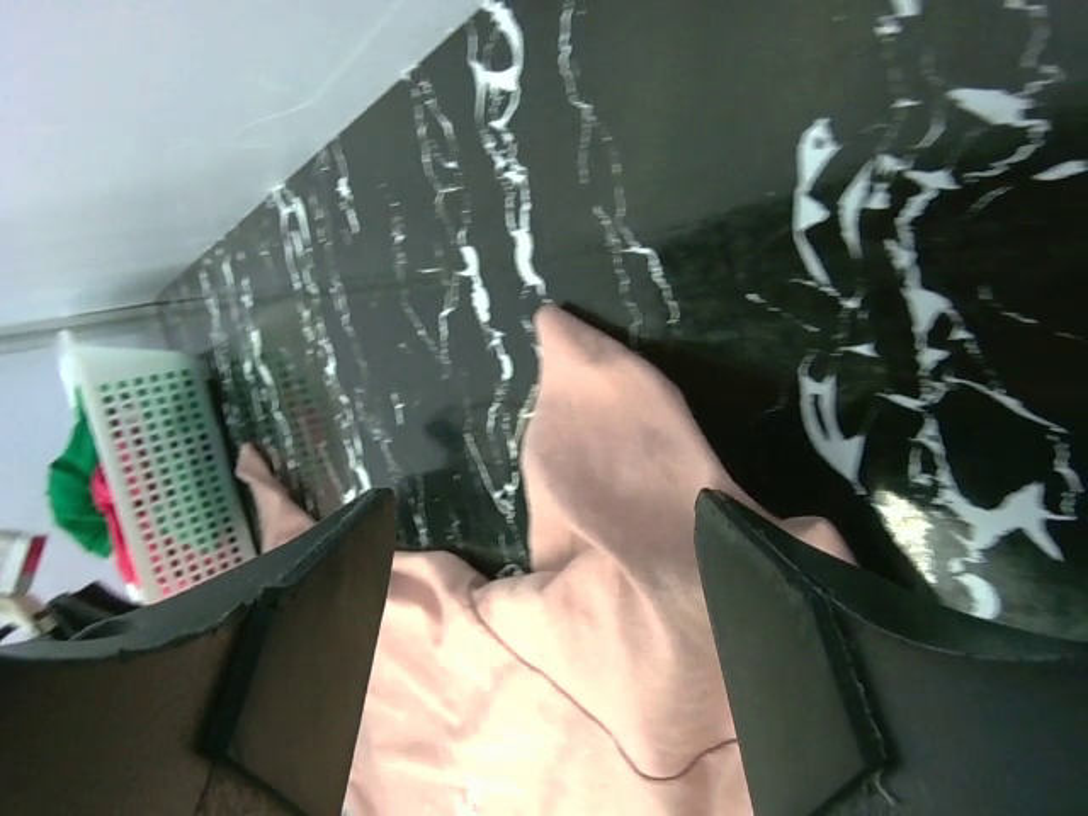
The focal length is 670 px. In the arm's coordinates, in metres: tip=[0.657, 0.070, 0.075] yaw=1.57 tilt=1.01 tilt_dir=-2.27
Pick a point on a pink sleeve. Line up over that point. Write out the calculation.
Pink sleeve: at (612, 478)
Going straight down, the gripper lands at: (670, 457)
Offset right in the picture ≈ -0.017 m
Offset up in the picture ≈ -0.010 m
Picture right, in the arm's axes = (cos(yaw), sin(yaw)) = (cos(1.57), sin(1.57)) = (0.001, 1.000)
Picture up, in the arm's axes = (-sin(yaw), cos(yaw)) = (-1.000, 0.001)
Move = offset right · picture right + offset up · picture up = -0.017 · (0.001, 1.000) + (-0.010) · (-1.000, 0.001) = (0.010, -0.017) m
Goal = tip + move = (0.657, 0.070) + (0.010, -0.017) = (0.667, 0.053) m
Distance to move = √(0.010² + (-0.017)²) = 0.01972 m
Lined up to begin with (within 0.02 m)? 0.01972 < 0.02, so yes
